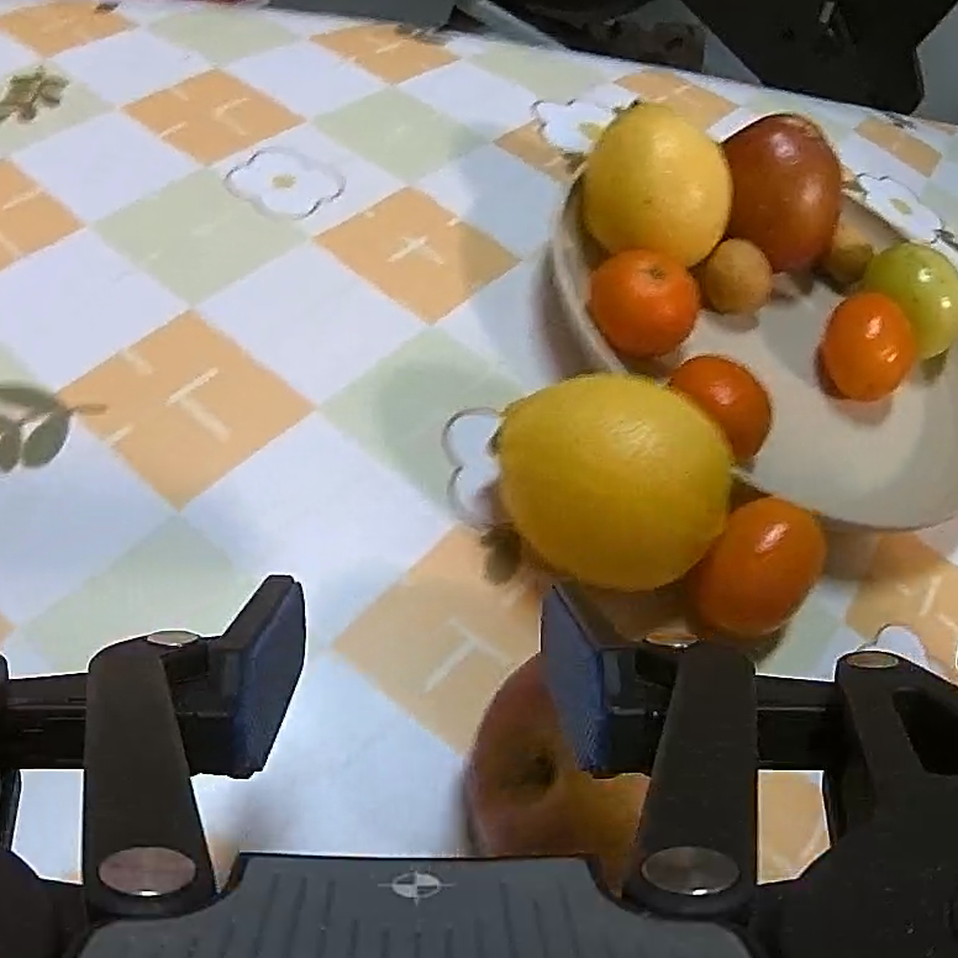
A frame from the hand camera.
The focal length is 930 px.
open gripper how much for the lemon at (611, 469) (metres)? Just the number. 0.061
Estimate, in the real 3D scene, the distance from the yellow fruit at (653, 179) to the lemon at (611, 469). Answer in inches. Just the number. 5.2
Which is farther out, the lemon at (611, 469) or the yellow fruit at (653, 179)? yellow fruit
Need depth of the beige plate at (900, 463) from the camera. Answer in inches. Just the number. 12.2
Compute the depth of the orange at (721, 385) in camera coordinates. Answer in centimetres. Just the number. 27.5
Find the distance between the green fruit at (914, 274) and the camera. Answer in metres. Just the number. 0.327
